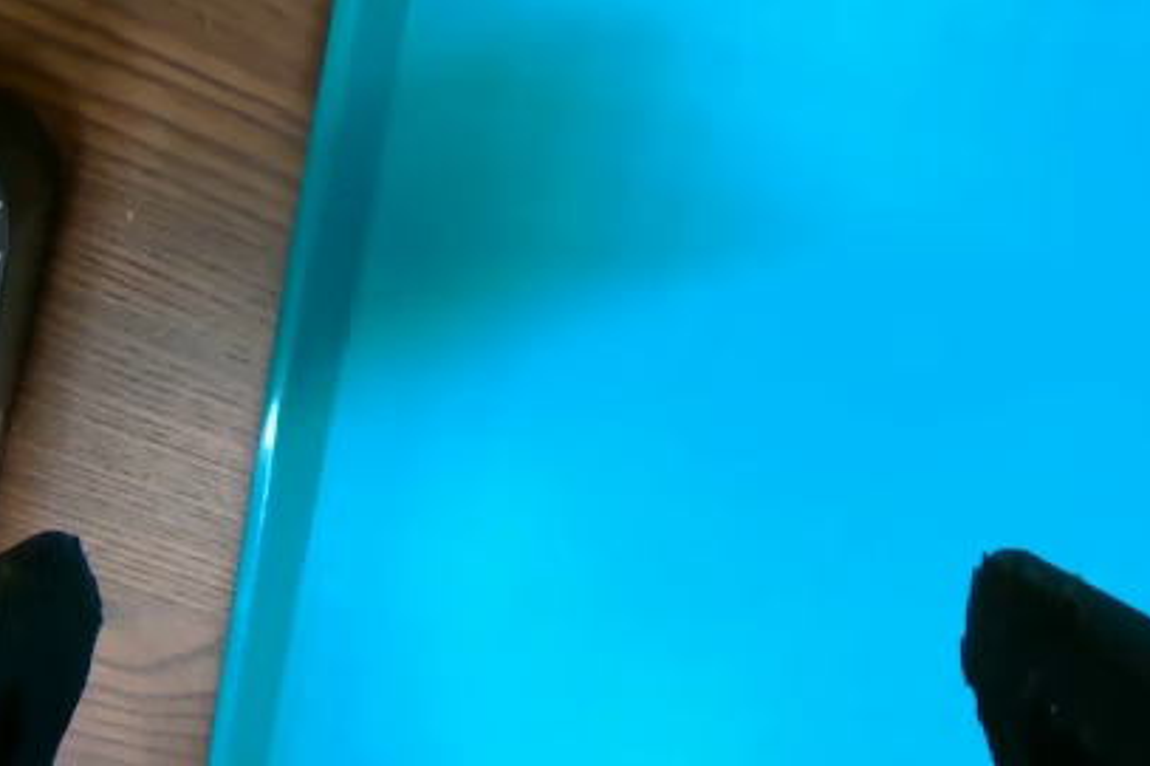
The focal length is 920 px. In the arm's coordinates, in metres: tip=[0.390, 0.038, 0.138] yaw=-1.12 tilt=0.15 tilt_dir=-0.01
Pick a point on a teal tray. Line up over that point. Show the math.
Teal tray: pixel (860, 247)
Where the gripper would land: (493, 215)
Gap right in the image ~ 0.095 m
Gap up in the image ~ -0.010 m
Image right, in the arm's axes = (cos(yaw), sin(yaw)) = (cos(-1.12), sin(-1.12)) = (0.436, -0.900)
Image up, in the arm's axes = (-sin(yaw), cos(yaw)) = (0.900, 0.436)
Move = gap right * image right + gap up * image up = 0.095 * (0.436, -0.900) + (-0.010) * (0.900, 0.436) = (0.032, -0.090) m
Goal = tip + move = (0.390, 0.038) + (0.032, -0.090) = (0.422, -0.052) m
Length of the move = sqrt(0.032**2 + (-0.090)**2) = 0.096 m
Already lined up (within 0.02 m)? 0.096 >= 0.02, so no
